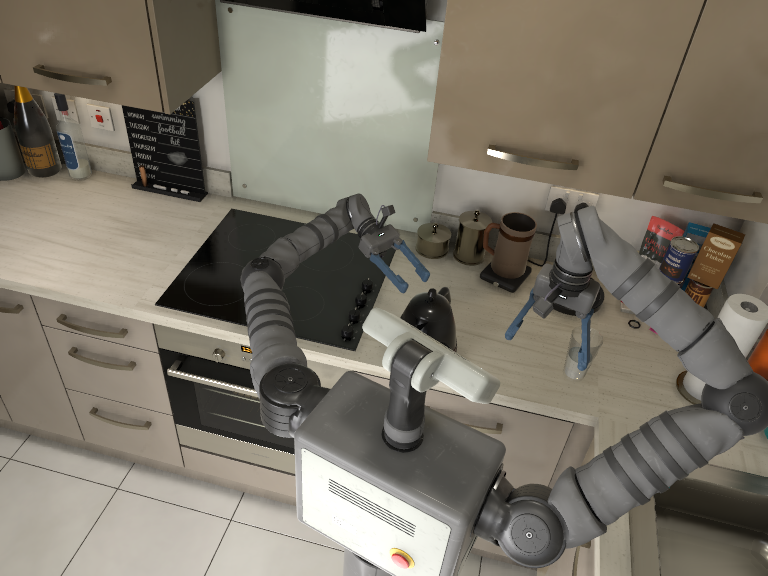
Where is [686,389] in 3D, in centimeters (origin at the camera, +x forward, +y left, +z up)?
(171.2, -79.7, -26.7)

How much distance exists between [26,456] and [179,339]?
3.584 feet

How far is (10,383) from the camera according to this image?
7.372ft

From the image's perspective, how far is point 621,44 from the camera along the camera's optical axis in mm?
1365

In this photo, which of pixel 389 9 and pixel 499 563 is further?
pixel 499 563

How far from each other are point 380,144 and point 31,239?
1126 millimetres

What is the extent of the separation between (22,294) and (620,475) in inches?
68.09

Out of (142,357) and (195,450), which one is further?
(195,450)

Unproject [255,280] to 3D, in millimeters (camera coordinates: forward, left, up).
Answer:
(1421, 281, 16)

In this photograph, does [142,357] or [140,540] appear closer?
[142,357]

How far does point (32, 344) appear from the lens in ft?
6.79

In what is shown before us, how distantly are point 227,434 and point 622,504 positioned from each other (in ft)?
4.71

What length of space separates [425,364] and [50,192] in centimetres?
182.9

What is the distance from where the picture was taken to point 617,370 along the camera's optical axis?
176.5 centimetres

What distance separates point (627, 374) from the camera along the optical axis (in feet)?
5.76

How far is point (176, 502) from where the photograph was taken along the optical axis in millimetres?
2368

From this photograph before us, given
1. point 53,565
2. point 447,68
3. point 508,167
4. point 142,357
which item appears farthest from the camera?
point 53,565

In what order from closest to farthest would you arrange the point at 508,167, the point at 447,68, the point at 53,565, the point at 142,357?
the point at 447,68
the point at 508,167
the point at 142,357
the point at 53,565

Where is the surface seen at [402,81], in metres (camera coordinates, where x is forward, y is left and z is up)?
(1.875, -0.053, 0.596)

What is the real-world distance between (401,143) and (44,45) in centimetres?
100.9

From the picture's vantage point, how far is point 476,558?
7.493 feet

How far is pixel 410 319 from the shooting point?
162.5 cm

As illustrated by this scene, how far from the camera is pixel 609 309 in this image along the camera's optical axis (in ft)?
6.43
